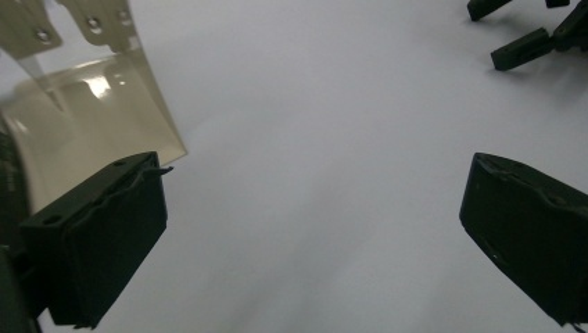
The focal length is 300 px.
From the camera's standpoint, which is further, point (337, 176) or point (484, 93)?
point (484, 93)

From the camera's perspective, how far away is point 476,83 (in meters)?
0.267

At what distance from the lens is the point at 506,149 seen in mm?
228

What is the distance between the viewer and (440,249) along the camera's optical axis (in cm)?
18.4

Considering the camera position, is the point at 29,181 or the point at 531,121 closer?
the point at 29,181

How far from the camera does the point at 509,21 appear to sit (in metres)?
0.324

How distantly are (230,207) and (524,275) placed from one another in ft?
0.508

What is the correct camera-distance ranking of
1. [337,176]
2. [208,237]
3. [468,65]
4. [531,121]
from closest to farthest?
[208,237]
[337,176]
[531,121]
[468,65]

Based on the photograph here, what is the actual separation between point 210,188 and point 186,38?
0.549 ft

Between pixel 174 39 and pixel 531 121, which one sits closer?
pixel 531 121

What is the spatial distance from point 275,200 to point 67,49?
23.8 cm

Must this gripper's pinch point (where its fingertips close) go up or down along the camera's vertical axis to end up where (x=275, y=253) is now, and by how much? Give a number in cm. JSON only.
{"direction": "down", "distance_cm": 4.9}

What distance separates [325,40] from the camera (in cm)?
29.2

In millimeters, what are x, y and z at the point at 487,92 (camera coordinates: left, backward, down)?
(-169, -262, -65)

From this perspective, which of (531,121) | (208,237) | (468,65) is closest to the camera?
(208,237)

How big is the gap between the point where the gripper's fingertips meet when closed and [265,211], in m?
0.089

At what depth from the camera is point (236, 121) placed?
0.758 feet

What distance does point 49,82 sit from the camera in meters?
0.242

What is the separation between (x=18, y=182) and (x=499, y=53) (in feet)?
1.258

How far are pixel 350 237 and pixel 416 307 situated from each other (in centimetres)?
5.1

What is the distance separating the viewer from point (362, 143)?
22.5 centimetres

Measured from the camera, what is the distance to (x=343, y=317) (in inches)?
6.33

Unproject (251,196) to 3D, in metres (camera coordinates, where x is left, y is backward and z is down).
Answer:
(0.028, -0.198, 0.019)

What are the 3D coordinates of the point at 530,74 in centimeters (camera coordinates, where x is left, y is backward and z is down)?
(-22.0, -27.8, -8.6)

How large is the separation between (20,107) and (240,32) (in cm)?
19.0

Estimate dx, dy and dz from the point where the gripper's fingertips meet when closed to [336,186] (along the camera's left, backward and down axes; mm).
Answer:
(-19, -93, 11)

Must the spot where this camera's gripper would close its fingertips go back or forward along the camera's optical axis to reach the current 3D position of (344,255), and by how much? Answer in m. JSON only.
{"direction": "forward", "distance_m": 0.067}
